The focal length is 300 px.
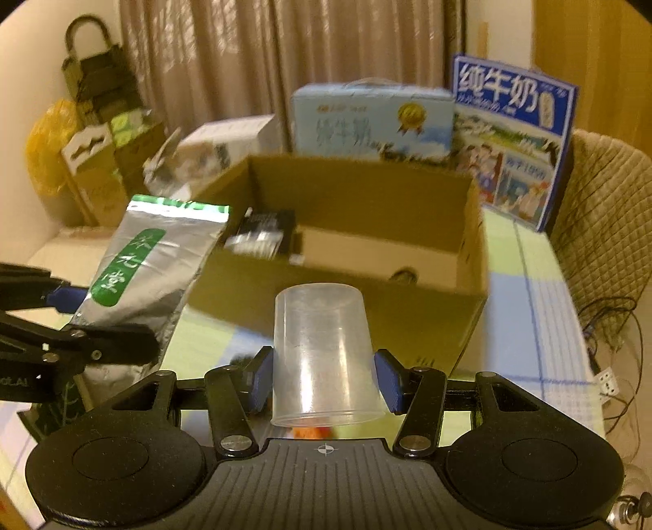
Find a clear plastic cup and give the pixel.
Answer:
[322,351]

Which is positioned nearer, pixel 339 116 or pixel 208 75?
pixel 339 116

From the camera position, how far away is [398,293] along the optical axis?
0.727ft

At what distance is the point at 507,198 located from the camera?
469 millimetres

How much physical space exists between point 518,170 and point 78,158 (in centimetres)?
164.6

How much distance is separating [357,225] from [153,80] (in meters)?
1.788

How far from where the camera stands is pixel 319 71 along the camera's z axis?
1178 mm

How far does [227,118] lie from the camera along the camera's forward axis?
4.696 ft

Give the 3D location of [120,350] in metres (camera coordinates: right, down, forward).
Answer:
(-0.100, 0.033, 0.122)

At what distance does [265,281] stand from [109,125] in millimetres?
1540

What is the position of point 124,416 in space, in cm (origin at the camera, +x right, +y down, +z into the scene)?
(-4.9, 3.3, 5.7)

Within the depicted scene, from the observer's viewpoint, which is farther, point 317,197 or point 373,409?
point 317,197

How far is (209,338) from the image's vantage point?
13.76 inches

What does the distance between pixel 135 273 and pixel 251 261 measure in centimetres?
12.0

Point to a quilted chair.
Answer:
(603,212)

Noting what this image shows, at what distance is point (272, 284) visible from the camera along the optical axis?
0.267 metres

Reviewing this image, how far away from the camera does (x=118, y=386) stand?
0.123 metres

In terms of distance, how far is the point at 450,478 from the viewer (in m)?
0.045

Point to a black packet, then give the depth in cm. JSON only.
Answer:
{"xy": [265, 232], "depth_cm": 41.0}

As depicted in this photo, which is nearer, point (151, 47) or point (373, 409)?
point (373, 409)
